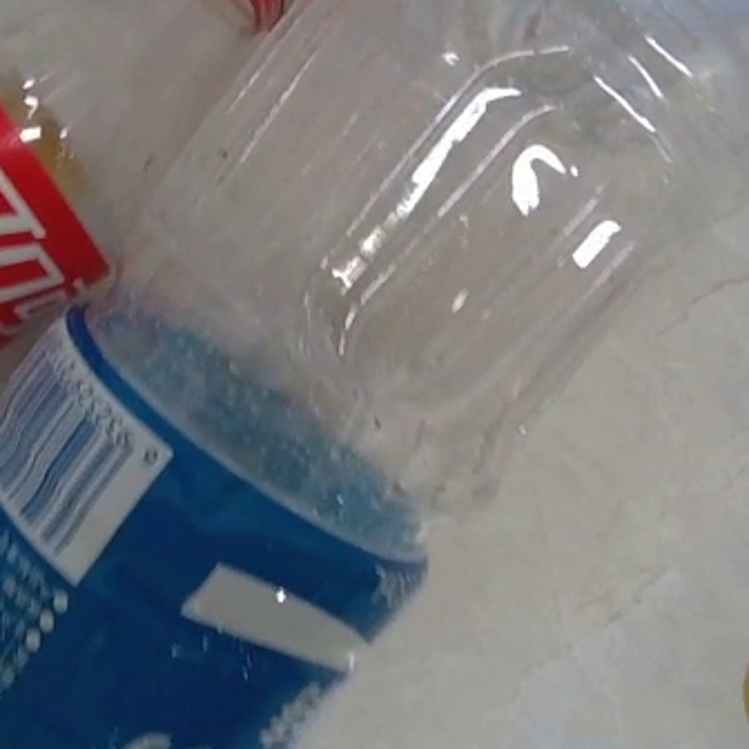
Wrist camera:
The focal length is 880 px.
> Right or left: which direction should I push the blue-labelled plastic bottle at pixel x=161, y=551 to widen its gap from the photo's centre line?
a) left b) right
a)
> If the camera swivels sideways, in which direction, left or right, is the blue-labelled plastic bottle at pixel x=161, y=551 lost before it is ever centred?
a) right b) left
a)
